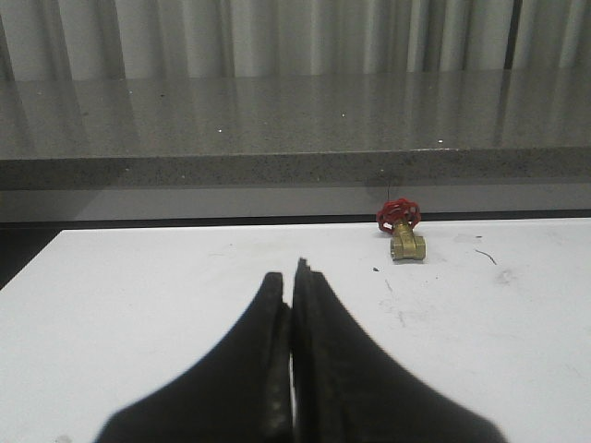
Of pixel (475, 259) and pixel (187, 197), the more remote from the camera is pixel (187, 197).
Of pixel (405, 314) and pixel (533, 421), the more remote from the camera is pixel (405, 314).
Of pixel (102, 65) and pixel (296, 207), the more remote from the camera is pixel (102, 65).
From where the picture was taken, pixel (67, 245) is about 55 cm away.
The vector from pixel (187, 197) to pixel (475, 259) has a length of 35 cm.
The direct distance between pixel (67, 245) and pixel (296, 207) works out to 28 cm.
